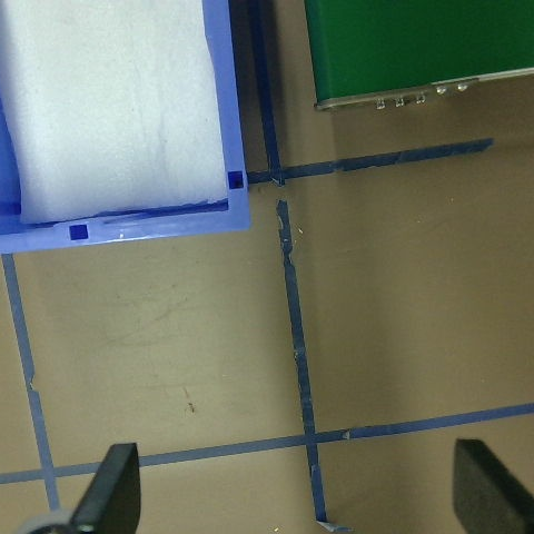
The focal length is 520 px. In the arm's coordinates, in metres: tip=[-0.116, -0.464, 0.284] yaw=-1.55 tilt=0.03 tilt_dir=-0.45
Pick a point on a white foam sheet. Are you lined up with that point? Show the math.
White foam sheet: pixel (109, 91)
Spot straight below the gripper: (264, 307)
Offset right in the picture ≈ -0.116 m
Offset up in the picture ≈ 0.176 m
Picture right, in the arm's axes = (cos(yaw), sin(yaw)) = (cos(-1.55), sin(-1.55)) = (0.021, -1.000)
Picture up, in the arm's axes = (-sin(yaw), cos(yaw)) = (1.000, 0.021)
Move = offset right × picture right + offset up × picture up = -0.116 × (0.021, -1.000) + 0.176 × (1.000, 0.021) = (0.174, 0.120) m
Goal = tip + move = (-0.116, -0.464) + (0.174, 0.120) = (0.058, -0.344) m
Distance to move = √(0.174² + 0.120²) = 0.211 m
Lined up (within 0.02 m)? 0.211 ≥ 0.02, so no
